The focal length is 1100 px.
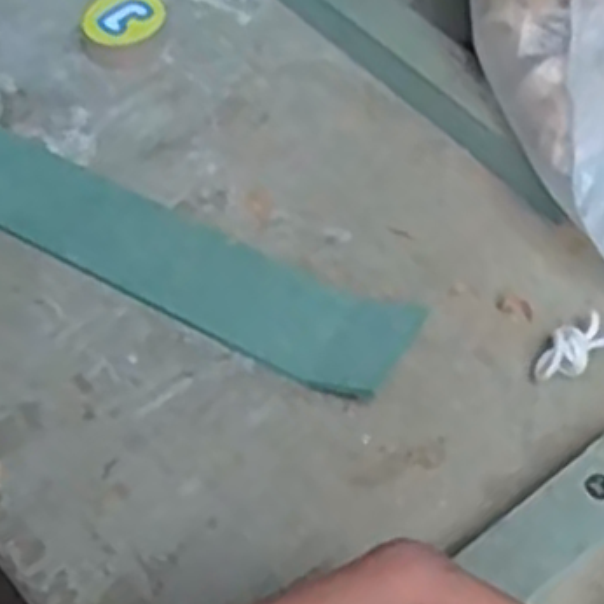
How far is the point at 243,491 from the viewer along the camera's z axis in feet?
1.003

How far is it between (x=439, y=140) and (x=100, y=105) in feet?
0.388

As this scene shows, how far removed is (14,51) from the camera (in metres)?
0.409

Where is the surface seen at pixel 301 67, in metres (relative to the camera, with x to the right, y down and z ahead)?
(-0.001, -0.083, 0.411)

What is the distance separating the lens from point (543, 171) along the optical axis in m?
0.355

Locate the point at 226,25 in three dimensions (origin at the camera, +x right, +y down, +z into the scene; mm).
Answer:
(-28, -100, 418)

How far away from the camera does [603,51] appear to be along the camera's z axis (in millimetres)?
351

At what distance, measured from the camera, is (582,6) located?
352 mm

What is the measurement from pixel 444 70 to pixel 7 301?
166mm

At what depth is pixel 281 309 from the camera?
335mm

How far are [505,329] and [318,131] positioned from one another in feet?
0.329

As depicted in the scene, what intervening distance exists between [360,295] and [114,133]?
0.356 feet

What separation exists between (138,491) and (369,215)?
0.406 ft

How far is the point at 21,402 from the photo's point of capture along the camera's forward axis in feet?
1.042

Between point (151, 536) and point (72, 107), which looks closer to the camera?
point (151, 536)

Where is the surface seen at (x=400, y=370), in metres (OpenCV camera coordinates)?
(0.029, 0.021, 0.328)

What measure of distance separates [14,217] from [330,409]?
127 millimetres

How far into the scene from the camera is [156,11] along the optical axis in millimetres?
409

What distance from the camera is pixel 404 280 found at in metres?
0.352

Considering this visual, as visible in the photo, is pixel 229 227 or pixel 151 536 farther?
pixel 229 227
